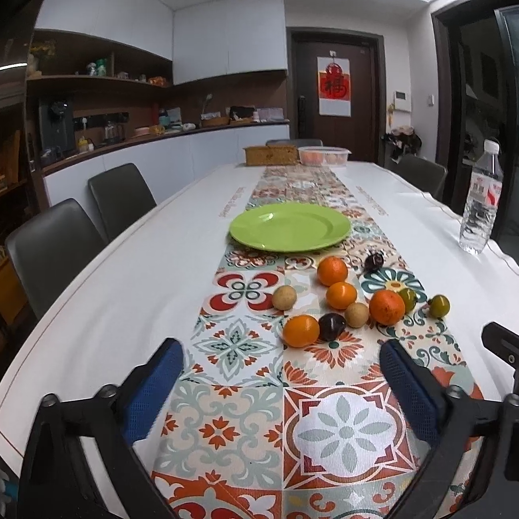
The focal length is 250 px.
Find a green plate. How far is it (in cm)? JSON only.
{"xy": [278, 228], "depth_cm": 45.8}
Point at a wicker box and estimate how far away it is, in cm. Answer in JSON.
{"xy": [282, 153], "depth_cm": 109.0}
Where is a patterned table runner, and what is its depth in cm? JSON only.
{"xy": [271, 429], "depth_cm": 16.1}
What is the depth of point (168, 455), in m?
0.136
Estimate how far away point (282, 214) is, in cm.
50.6
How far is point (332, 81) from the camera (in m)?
1.910
